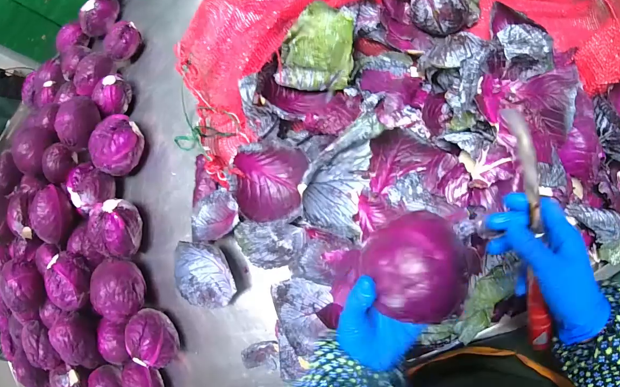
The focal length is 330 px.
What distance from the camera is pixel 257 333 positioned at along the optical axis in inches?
20.46

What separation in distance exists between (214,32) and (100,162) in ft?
1.057

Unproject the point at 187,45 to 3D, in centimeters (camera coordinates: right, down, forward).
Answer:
(-23.4, -26.0, 52.7)

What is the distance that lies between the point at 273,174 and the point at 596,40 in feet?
1.715

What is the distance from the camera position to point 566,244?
0.668ft

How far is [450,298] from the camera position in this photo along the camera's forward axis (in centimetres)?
22.9

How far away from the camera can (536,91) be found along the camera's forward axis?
1.101ft

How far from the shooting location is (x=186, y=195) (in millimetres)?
595

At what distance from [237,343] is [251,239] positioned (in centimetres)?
19.6

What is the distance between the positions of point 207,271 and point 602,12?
34.62 inches

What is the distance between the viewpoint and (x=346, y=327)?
27.5cm

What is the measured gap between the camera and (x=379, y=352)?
27.9 centimetres

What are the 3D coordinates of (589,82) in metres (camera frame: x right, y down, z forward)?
(0.382, -0.165, 0.320)

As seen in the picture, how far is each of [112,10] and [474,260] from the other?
1.054 m

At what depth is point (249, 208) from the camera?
488 mm

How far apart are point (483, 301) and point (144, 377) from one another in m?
0.613

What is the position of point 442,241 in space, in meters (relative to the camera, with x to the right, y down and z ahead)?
(0.098, 0.036, 0.231)

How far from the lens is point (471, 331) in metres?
0.352
